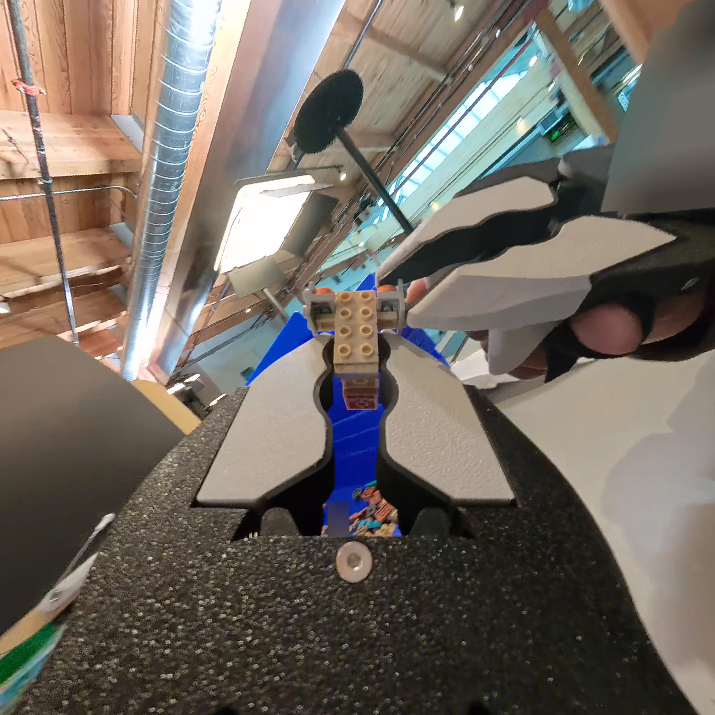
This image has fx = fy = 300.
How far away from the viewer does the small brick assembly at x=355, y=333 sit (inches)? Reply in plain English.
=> Seen from the camera, the small brick assembly at x=355, y=333 lies at a depth of 4.7 in.
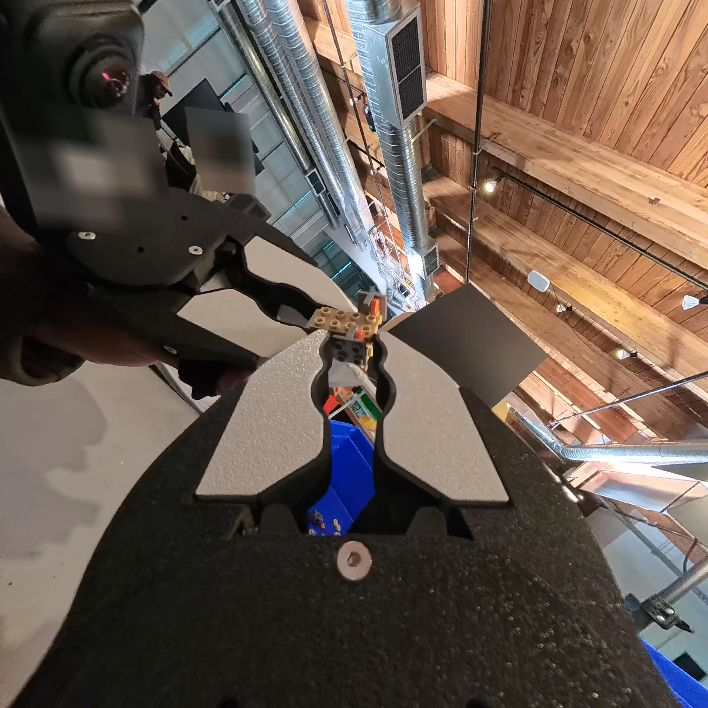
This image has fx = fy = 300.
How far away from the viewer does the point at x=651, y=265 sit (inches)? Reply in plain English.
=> Seen from the camera, the point at x=651, y=265 lies at a depth of 104.9 in.
